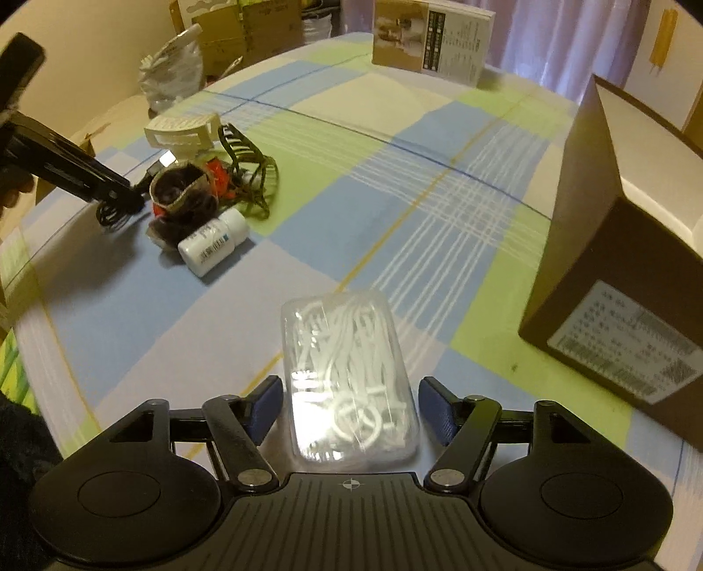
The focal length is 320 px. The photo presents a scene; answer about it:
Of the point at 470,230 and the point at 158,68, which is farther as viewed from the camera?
the point at 158,68

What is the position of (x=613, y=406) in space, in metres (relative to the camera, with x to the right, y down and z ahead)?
(0.176, 0.069, 0.158)

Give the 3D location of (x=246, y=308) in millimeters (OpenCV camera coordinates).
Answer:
(-63, 4, 198)

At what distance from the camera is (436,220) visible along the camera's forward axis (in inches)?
9.61

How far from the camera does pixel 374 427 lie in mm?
117

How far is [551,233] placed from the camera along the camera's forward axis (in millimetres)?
228

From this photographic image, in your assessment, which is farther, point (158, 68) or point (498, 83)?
point (158, 68)

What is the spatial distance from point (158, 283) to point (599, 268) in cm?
26.6

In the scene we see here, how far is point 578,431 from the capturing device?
6.5 centimetres

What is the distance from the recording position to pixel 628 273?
0.109 metres

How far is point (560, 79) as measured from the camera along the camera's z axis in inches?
36.94

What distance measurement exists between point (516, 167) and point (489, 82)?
11.26 inches

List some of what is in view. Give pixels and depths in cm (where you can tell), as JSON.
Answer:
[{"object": "open brown cardboard box", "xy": [633, 263]}, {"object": "printed carton", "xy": [433, 39], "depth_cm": 37.4}, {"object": "white pill bottle", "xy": [213, 244], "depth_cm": 19.8}]

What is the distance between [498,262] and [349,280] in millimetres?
110

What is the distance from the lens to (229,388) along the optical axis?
16.9 cm

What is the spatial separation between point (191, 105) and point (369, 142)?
0.293 metres

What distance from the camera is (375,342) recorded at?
0.454 ft

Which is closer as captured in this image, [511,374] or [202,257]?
[511,374]
